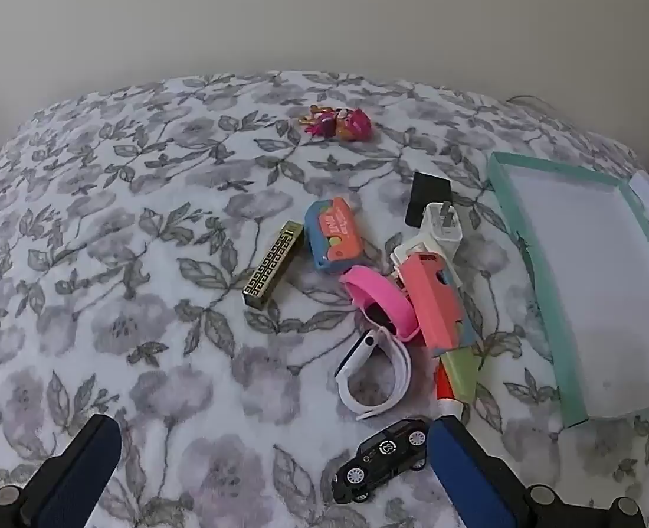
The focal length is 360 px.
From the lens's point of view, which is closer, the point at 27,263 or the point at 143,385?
the point at 143,385

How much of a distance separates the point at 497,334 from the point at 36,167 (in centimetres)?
66.8

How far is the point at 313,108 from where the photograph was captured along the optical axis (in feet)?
1.39

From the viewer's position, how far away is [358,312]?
0.29m

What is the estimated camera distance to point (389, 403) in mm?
227

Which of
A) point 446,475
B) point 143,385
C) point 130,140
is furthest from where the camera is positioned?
point 130,140

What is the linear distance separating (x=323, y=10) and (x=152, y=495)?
26.02 inches

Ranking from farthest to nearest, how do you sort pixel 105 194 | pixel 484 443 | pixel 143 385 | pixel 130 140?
pixel 130 140, pixel 105 194, pixel 143 385, pixel 484 443

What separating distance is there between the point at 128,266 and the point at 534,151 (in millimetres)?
531

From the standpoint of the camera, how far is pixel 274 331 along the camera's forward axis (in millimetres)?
275

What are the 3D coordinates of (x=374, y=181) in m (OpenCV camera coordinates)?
(0.055, -0.088, 0.381)

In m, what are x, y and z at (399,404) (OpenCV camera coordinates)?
(0.056, 0.098, 0.241)

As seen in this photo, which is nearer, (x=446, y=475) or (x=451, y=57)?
(x=446, y=475)

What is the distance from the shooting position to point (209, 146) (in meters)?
0.43

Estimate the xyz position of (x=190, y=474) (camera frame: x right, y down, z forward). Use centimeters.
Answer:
(-8.9, 14.3, 20.5)

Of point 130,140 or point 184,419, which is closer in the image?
point 184,419

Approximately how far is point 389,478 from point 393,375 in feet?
0.26

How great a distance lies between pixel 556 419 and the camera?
0.757 ft

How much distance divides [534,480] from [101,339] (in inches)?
14.68

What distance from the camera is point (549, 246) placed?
0.33 metres

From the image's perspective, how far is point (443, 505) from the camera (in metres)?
0.20

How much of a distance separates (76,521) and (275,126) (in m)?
0.46

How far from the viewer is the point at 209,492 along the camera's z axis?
19.9 centimetres
